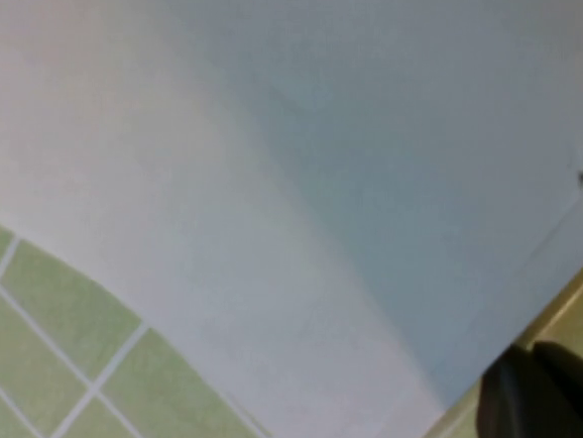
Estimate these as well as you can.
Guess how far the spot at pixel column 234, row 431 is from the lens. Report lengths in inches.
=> 6.9 inches
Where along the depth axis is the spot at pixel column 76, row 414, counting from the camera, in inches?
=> 7.9 inches
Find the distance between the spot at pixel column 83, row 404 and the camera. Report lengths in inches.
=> 7.8 inches
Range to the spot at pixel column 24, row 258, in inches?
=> 7.5 inches
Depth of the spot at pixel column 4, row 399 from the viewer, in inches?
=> 8.4 inches
